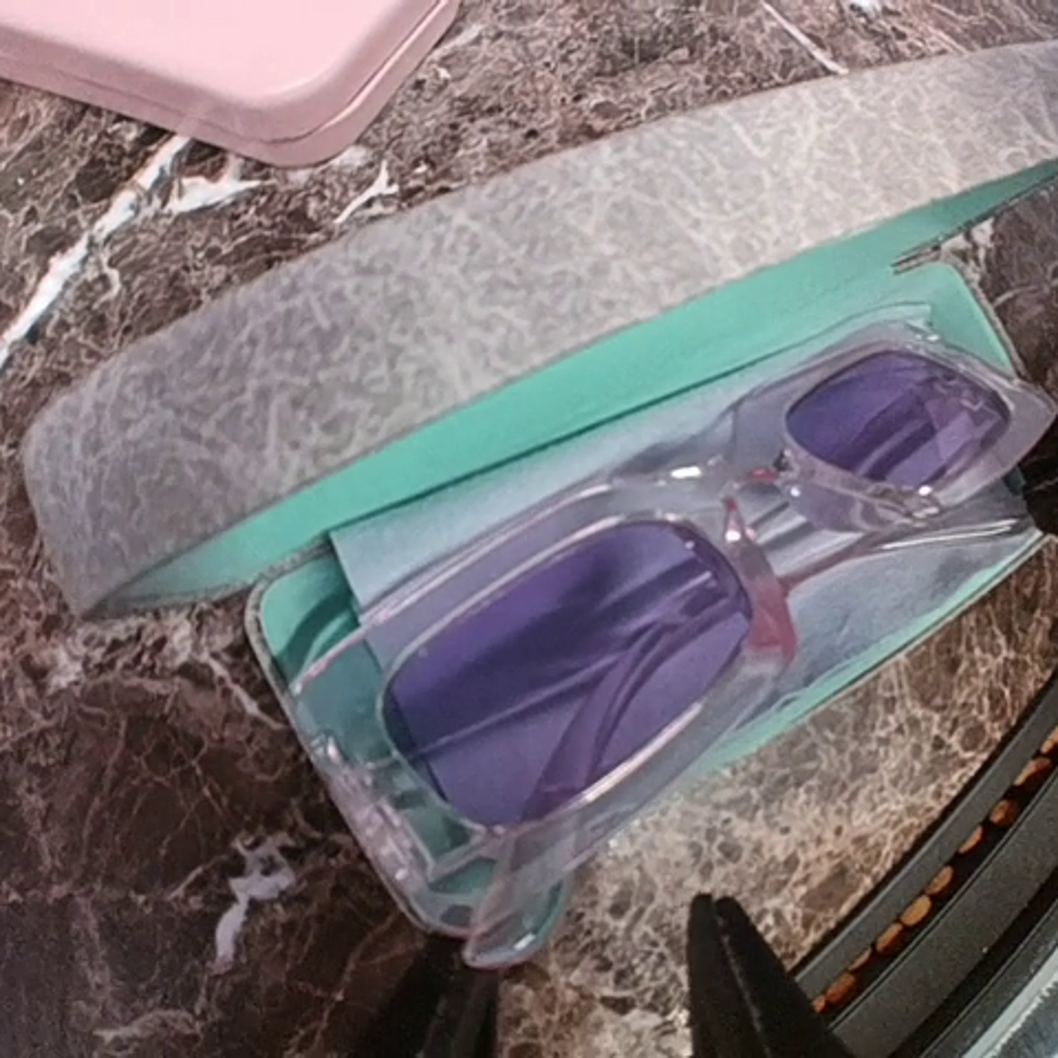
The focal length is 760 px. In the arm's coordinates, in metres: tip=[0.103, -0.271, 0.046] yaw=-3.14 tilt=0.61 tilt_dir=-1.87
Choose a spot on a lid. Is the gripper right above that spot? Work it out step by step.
Lid: at (503, 318)
Spot straight below the gripper: (550, 861)
Offset right in the image ≈ -0.016 m
Offset up in the image ≈ 0.063 m
Image right, in the arm's axes = (cos(yaw), sin(yaw)) = (cos(-3.14), sin(-3.14)) = (-1.000, -0.002)
Image up, in the arm's axes = (-sin(yaw), cos(yaw)) = (0.002, -1.000)
Move = offset right × image right + offset up × image up = -0.016 × (-1.000, -0.002) + 0.063 × (0.002, -1.000) = (0.016, -0.063) m
New position = tip + move = (0.103, -0.271) + (0.016, -0.063) = (0.119, -0.334) m
Distance to move = √(0.016² + (-0.063)²) = 0.065 m
Lined up (within 0.02 m)? 0.065 ≥ 0.02, so no
